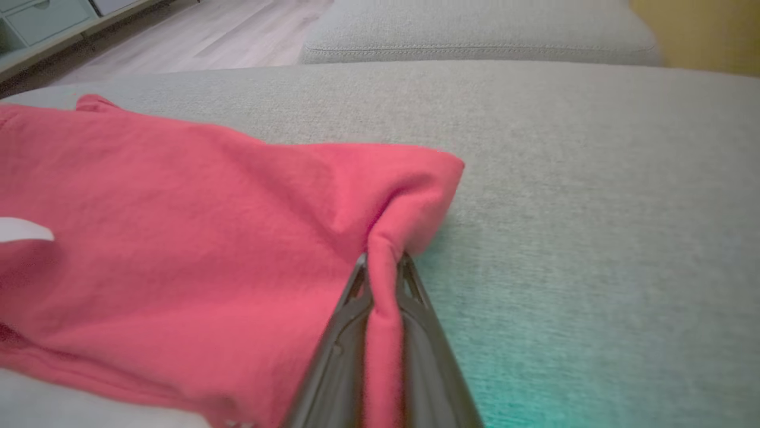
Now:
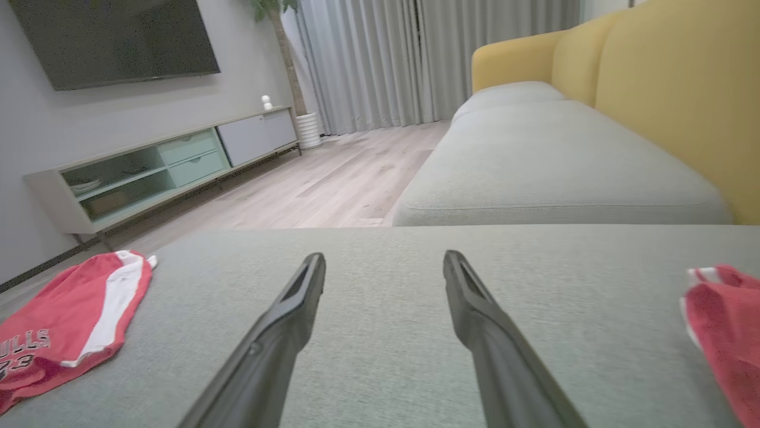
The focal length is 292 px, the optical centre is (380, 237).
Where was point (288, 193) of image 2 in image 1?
[183, 52]
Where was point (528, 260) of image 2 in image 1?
[430, 90]
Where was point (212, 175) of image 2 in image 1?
[75, 28]
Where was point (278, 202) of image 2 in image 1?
[170, 64]
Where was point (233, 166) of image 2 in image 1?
[102, 15]
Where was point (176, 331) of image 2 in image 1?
out of view
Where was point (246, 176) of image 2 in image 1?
[126, 32]
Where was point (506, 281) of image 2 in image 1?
[394, 113]
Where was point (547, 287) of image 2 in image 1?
[443, 118]
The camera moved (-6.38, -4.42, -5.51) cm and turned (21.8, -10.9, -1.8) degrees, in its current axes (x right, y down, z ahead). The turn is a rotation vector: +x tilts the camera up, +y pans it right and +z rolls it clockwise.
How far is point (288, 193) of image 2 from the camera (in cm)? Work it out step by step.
Same point in image 1: (183, 52)
Lens distortion: small
Corrected for the turn = (183, 52) rotated by (-21.8, 10.9, 1.8) degrees = (279, 188)
Parallax in x = 279 - 288 = -9 px, too small to triangulate
Estimated depth ≈ 197.2 cm
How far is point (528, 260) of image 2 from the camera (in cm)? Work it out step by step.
Same point in image 1: (430, 90)
Lens distortion: small
Corrected for the turn = (430, 90) rotated by (-21.8, 10.9, 1.8) degrees = (484, 211)
Parallax in y = 211 - 260 = -49 px
Pixels from centre = 211 - 237 = -26 px
Depth = (focal length × move down - pixels from centre × move ahead) / parallax = (292 × (-4.42) - (-26) × (-5.51)) / (-49) = (-1290.64 - 143.26) / (-49) = -1433.9 / (-49) = 29.3 cm
